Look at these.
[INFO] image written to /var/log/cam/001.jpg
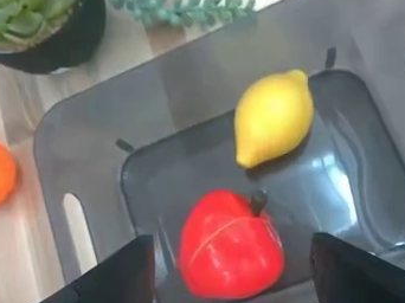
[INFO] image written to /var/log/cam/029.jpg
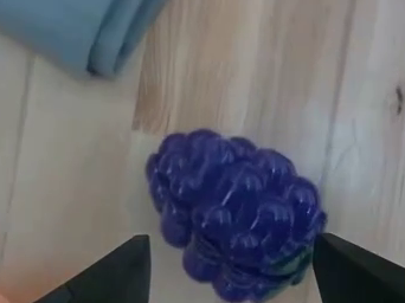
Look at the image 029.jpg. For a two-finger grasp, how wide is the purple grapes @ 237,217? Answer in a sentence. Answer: The real-world width of the purple grapes @ 237,217 is close to 43 millimeters.
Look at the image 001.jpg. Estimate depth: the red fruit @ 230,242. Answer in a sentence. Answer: Looking through the camera, the red fruit @ 230,242 is about 193 millimeters away.
